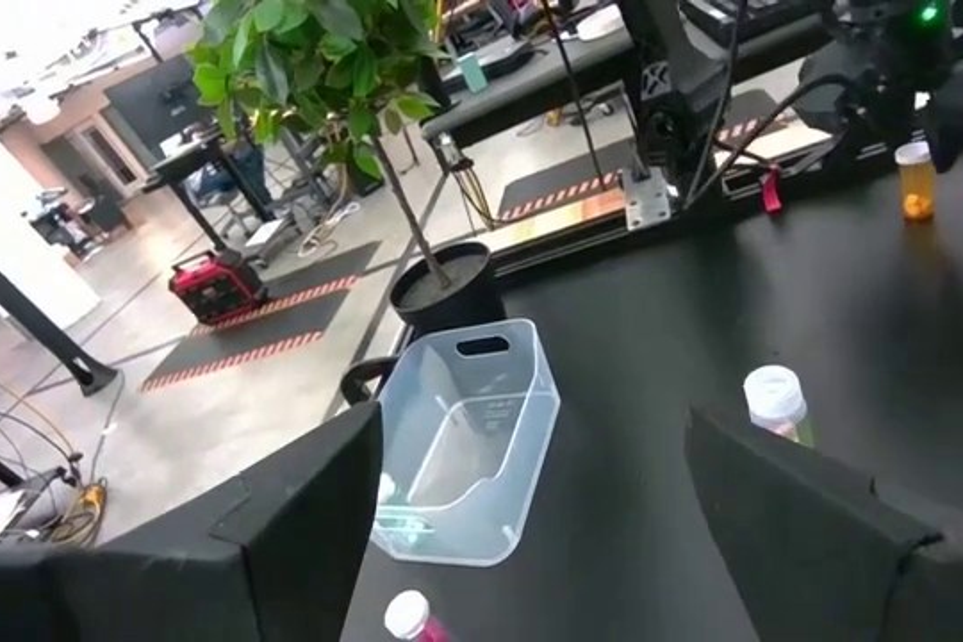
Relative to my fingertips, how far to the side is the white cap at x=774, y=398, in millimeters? right by 169
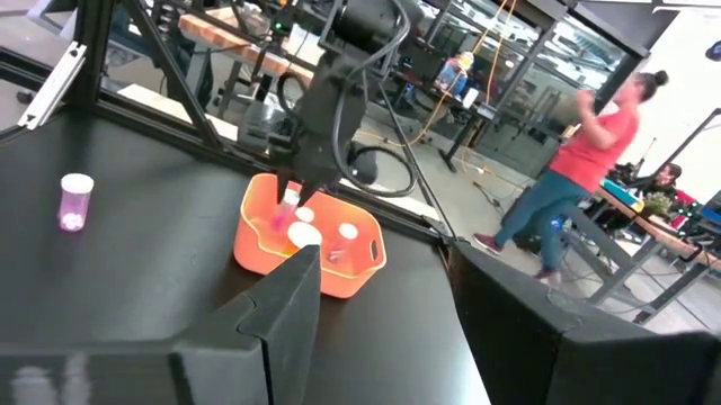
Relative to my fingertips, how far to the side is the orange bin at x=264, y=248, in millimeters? left by 125
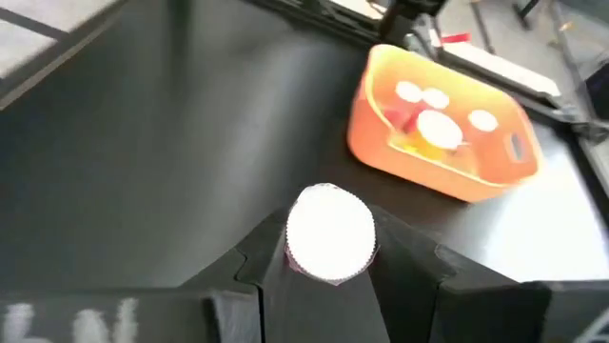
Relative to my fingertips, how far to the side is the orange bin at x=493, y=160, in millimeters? right by 212
